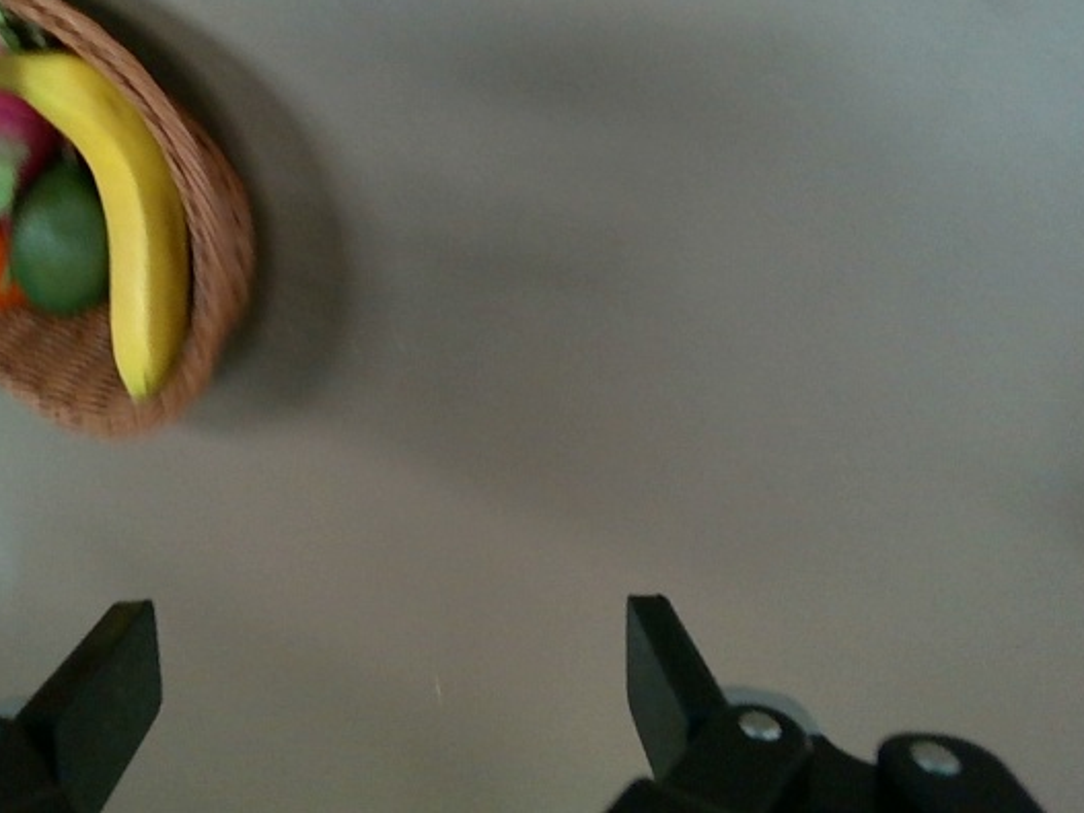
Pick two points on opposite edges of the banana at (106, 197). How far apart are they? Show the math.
Physical size: about 16.7 cm
Edges: (29, 52), (182, 341)
Size in pixels = sqrt((182 - 29)^2 + (341 - 52)^2) = 327 px
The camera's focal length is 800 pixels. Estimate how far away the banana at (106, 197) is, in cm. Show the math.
Distance from the camera = focal length * physical size / size in pixels = 800 * 16.7 / 327 = 40.9 cm
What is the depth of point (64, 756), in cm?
11.4
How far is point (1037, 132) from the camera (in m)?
0.30
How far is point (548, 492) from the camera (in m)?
0.44
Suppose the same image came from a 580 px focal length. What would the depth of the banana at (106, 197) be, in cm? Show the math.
Distance from the camera = focal length * physical size / size in pixels = 580 * 16.7 / 327 = 29.6 cm
